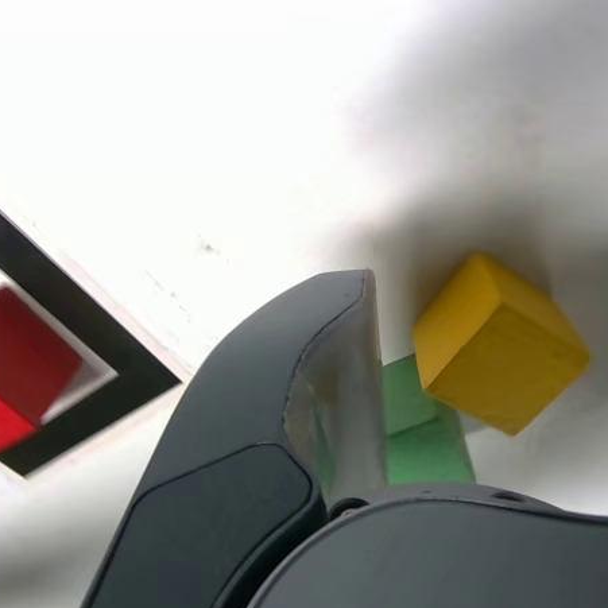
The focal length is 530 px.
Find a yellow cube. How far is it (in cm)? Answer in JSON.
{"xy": [500, 351], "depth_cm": 16.6}
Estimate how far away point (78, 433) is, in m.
0.227
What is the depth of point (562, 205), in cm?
18.3
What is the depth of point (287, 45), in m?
0.153
